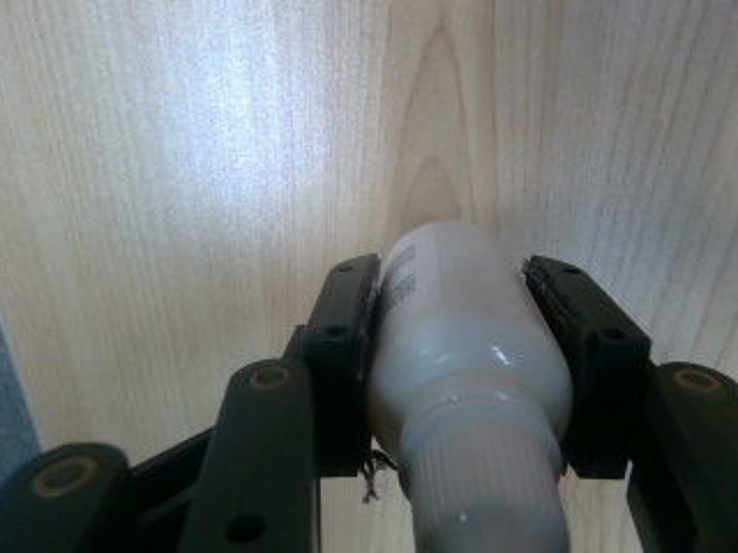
I want to know how far the white plastic bottle seen at 469,355 is from the camera. (in centimeters) Round it. Tell me briefly.
Approximately 7 cm.
What depth does the camera see the point at 402,153 at, in centimeters? Round it. Tell me briefly.
About 13 cm from the camera.
Which one is more distant from the lens: the point at 192,51 or the point at 441,240? Tell me briefly.
The point at 192,51, by depth.
What is the Euclidean distance between the point at 610,289 and the white plastic bottle seen at 469,355, in centimeters? Round it. Tell me briefly.
Somewhere around 9 cm.
